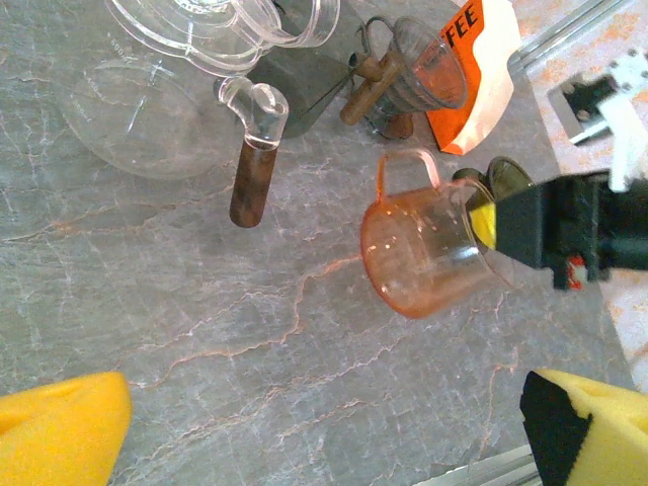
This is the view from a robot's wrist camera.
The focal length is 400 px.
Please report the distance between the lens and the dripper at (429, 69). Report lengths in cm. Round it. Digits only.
44
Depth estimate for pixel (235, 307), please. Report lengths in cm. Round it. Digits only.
28
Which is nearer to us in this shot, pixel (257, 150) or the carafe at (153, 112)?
pixel (257, 150)
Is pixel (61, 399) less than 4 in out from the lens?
yes
